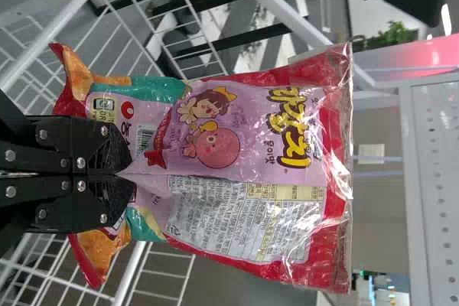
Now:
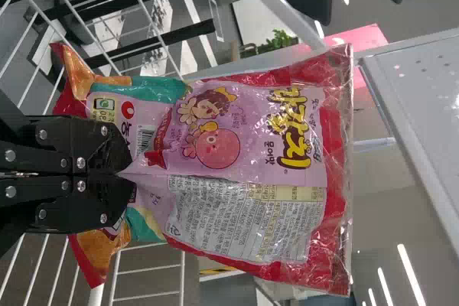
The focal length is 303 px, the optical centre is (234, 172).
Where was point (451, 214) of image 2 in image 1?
[419, 248]
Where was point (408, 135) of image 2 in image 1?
[410, 170]
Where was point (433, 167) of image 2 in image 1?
[421, 203]
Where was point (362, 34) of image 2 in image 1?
out of view
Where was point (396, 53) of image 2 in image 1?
[432, 87]
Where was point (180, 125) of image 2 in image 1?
moved
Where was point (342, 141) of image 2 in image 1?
moved
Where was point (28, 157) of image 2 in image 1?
on the gripper
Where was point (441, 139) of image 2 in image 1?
[440, 179]
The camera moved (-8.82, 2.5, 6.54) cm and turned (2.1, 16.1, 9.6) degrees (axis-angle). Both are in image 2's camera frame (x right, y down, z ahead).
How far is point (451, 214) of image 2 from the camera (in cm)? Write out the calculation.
Match in image 1: (419, 248)
Lens distortion: small
Without the rotation = (419, 248) rotated by (-2.1, -16.1, -9.6) degrees = (327, 228)
Shift in x = 327 − 451 = -124 px
Pixels from centre = 327 − 234 = 93 px
Depth = (focal length × move right − pixels from centre × move ahead) ÷ shift = (303 × (-8.82) − 93 × 6.54) ÷ (-124) = (-2672.46 − 608.22) ÷ (-124) = -3280.68 ÷ (-124) = 26.5 cm
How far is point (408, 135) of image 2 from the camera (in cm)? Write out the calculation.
Match in image 1: (410, 170)
Lens distortion: small
Without the rotation = (410, 170) rotated by (-2.1, -16.1, -9.6) degrees = (309, 161)
Shift in x = 309 − 408 = -99 px
Pixels from centre = 309 − 234 = 75 px
Depth = (focal length × move right − pixels from centre × move ahead) ÷ shift = (303 × (-8.82) − 75 × 6.54) ÷ (-99) = (-2672.46 − 490.5) ÷ (-99) = -3162.96 ÷ (-99) = 31.9 cm
